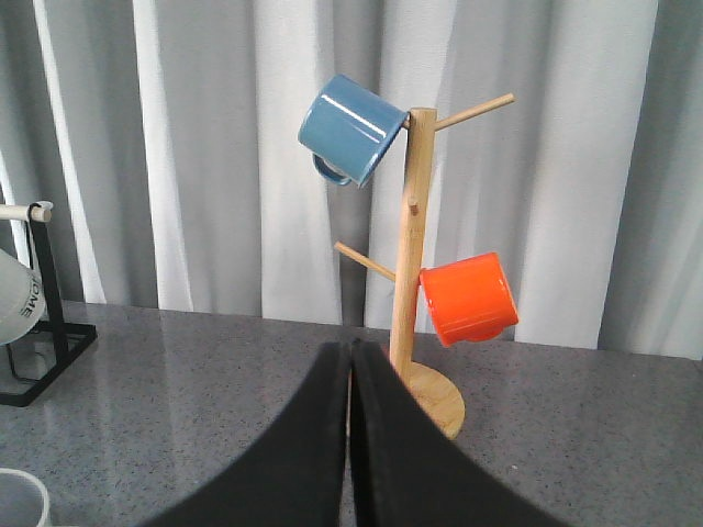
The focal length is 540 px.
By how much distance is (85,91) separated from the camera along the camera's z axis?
0.615m

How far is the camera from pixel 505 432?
514 millimetres

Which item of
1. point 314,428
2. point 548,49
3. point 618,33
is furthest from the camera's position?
point 548,49

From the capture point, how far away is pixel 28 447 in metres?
0.473

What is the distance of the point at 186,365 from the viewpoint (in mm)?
594

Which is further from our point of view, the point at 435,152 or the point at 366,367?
the point at 435,152

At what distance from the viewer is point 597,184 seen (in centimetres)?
56.5

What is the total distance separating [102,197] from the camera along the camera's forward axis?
0.668m

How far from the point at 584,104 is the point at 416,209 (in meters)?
0.225

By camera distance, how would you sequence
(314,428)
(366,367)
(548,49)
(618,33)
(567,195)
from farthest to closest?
(567,195)
(548,49)
(618,33)
(366,367)
(314,428)

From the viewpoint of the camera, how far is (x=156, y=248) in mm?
675

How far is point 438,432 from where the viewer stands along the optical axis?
0.261 feet

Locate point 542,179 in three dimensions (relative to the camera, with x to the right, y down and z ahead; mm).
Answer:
(209, -77, 585)

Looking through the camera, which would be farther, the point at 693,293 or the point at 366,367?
the point at 693,293

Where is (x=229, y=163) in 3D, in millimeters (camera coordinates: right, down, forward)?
(-143, -106, 652)

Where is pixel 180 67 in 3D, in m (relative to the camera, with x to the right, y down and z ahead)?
(-0.178, -0.195, 0.580)

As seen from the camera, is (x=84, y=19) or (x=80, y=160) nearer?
(x=84, y=19)

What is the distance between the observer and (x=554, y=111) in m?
0.555

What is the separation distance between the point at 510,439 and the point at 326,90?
1.159 ft

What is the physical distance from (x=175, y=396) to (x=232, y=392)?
56 mm

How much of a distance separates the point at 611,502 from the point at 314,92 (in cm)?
46.4

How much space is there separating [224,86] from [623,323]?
0.544m

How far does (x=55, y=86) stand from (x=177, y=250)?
0.727 ft
